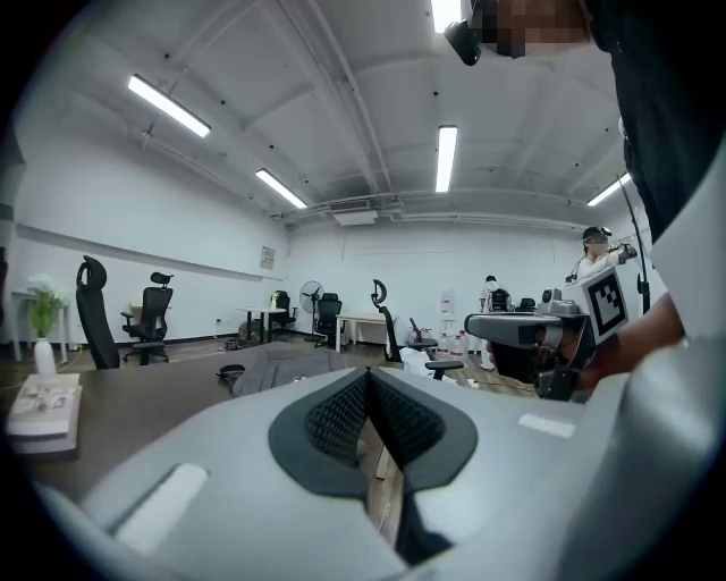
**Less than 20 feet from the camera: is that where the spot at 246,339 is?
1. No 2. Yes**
2

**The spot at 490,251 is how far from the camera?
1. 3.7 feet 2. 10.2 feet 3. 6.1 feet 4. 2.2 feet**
2

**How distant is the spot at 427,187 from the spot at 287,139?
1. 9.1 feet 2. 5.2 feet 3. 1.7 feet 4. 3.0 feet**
1

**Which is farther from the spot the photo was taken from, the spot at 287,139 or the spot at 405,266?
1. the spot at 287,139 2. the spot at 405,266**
2

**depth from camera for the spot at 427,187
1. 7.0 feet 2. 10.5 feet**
2

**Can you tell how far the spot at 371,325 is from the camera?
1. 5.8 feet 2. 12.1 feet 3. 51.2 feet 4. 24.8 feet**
2

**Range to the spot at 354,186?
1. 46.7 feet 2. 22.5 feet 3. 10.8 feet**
3

